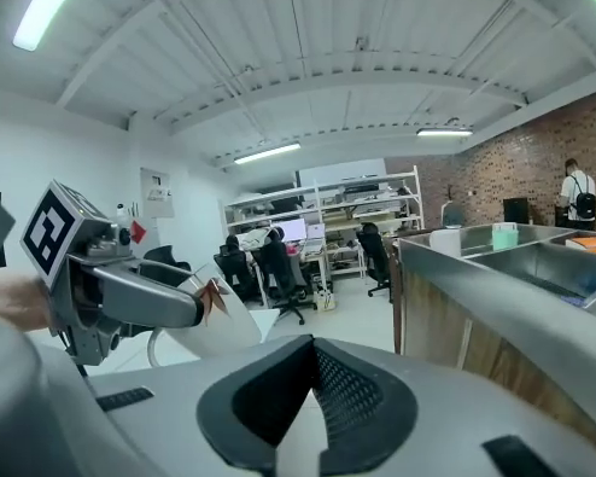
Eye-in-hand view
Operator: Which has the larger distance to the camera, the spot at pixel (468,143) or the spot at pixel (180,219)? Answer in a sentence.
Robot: Of the spot at pixel (468,143) and the spot at pixel (180,219), the one farther from the camera is the spot at pixel (468,143).
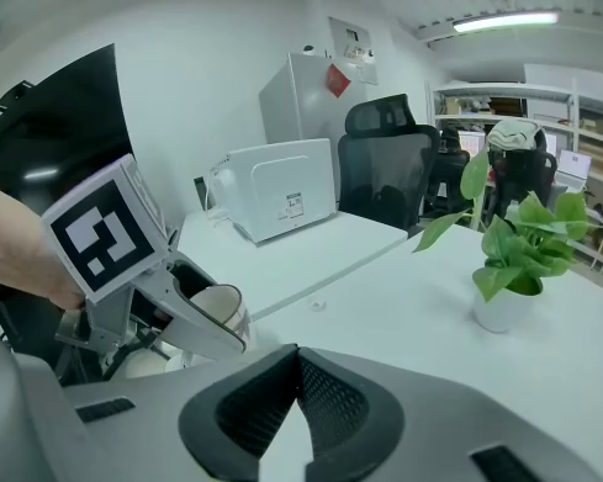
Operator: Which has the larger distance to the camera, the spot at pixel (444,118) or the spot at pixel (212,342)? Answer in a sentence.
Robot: Of the spot at pixel (444,118) and the spot at pixel (212,342), the one farther from the camera is the spot at pixel (444,118).
